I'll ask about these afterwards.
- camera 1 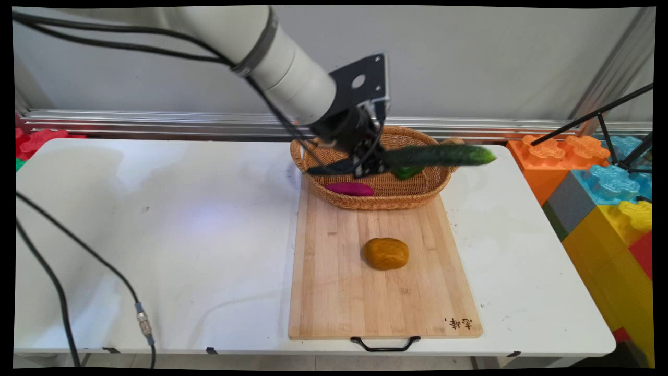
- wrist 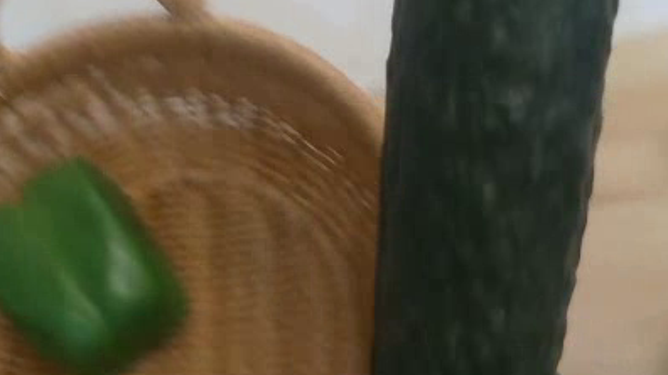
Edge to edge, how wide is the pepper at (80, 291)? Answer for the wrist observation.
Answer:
I'd say 6.5 cm.
